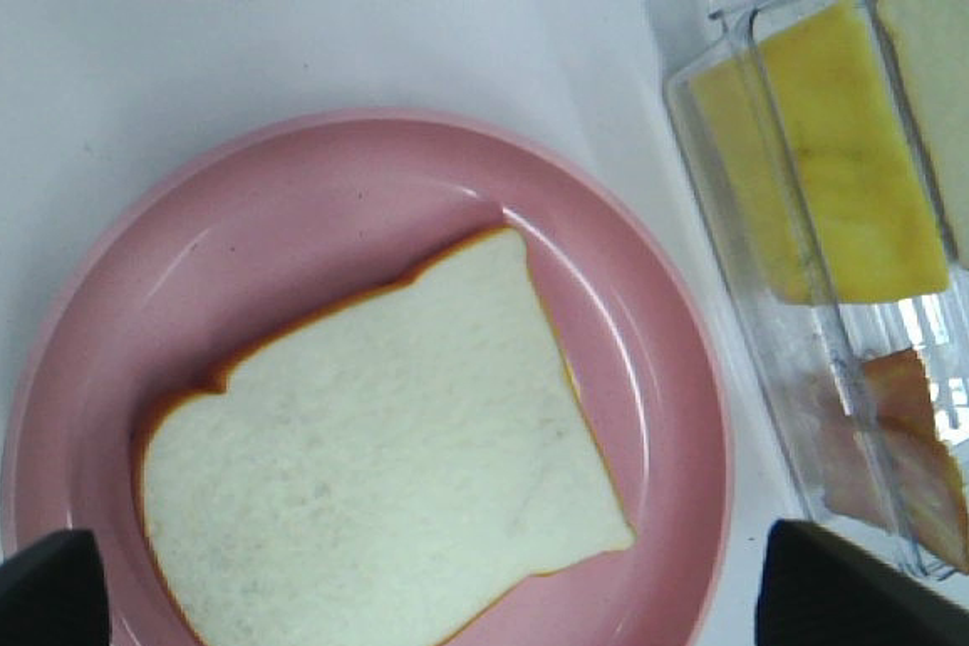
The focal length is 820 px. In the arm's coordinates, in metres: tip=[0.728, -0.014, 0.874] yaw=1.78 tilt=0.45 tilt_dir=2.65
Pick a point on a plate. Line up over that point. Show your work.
Plate: at (310, 210)
Where the gripper would land: (301, 469)
Offset right in the picture ≈ 0.003 m
Offset up in the picture ≈ 0.074 m
Picture right, in the arm's axes = (cos(yaw), sin(yaw)) = (cos(1.78), sin(1.78)) = (-0.208, 0.978)
Picture up, in the arm's axes = (-sin(yaw), cos(yaw)) = (-0.978, -0.208)
Move = offset right · picture right + offset up · picture up = 0.003 · (-0.208, 0.978) + 0.074 · (-0.978, -0.208) = (-0.073, -0.012) m
Target = tip + move = (0.728, -0.014) + (-0.073, -0.012) = (0.655, -0.026) m
Distance to move = √((-0.073)² + (-0.012)²) = 0.074 m
Already lined up (within 0.02 m)? 0.074 ≥ 0.02, so no
